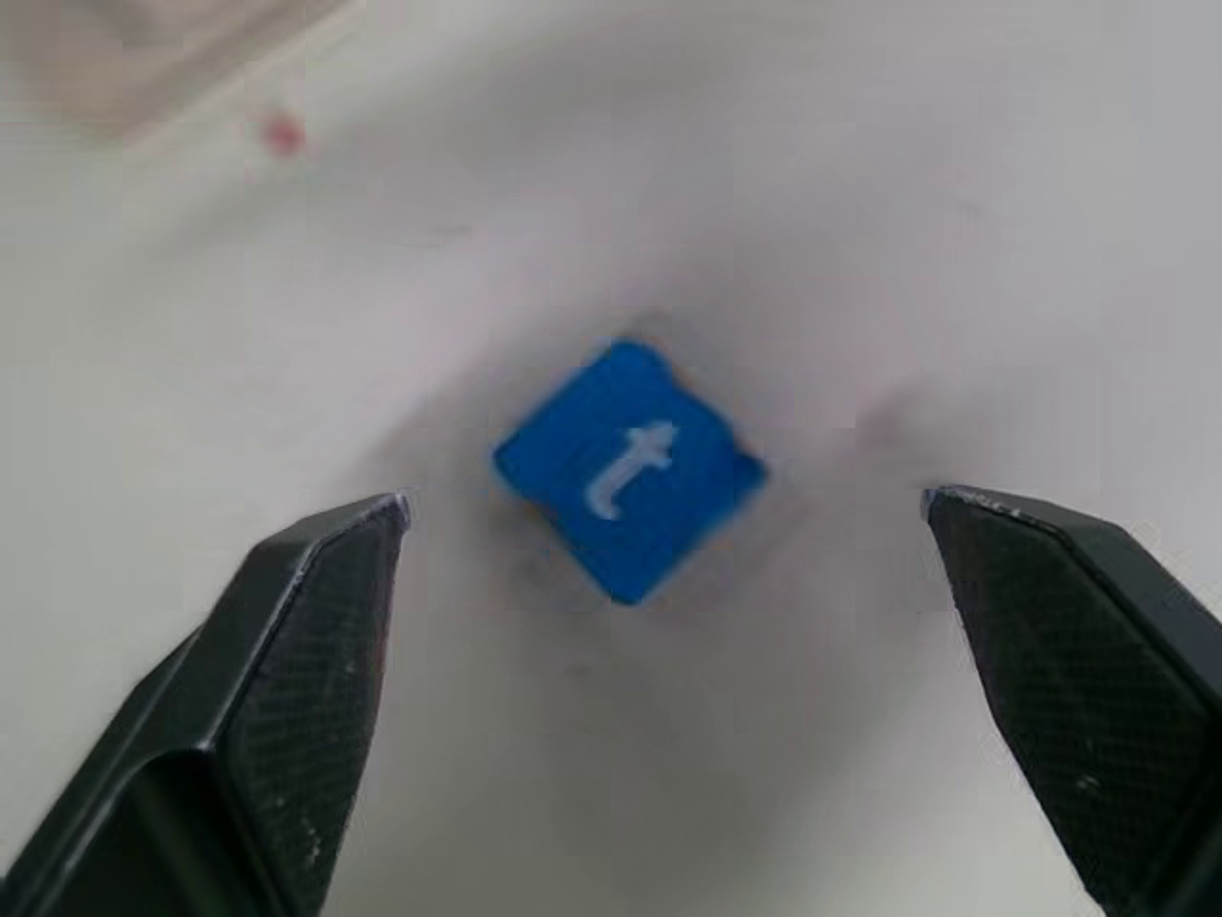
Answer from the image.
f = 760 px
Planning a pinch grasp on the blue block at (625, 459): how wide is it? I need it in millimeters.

About 29 mm.

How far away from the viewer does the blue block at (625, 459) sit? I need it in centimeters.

About 11.3 cm.

